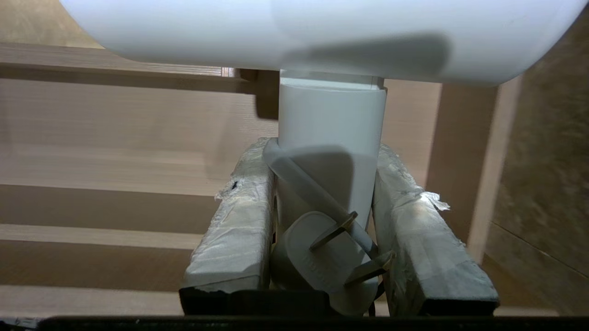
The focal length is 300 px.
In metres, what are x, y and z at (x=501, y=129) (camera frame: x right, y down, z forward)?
(0.203, -0.038, 0.293)

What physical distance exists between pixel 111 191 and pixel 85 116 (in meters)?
0.110

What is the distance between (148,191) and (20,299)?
0.637 feet

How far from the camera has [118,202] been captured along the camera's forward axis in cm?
39.9

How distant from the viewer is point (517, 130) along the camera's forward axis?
0.397 m

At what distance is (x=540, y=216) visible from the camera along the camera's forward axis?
35.5cm

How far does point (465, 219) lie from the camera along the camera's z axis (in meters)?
0.323

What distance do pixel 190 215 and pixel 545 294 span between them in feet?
1.442

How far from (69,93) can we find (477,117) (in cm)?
51.0

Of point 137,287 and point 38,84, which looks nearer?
point 137,287

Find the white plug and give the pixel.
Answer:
[317,257]

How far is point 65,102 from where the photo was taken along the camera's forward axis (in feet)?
1.322

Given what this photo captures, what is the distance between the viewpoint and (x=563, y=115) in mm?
330

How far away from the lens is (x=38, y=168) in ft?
1.381

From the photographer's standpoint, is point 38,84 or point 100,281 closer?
point 100,281

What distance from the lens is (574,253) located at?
312 millimetres

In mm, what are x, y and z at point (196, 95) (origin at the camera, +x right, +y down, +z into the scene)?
(-136, -98, 403)
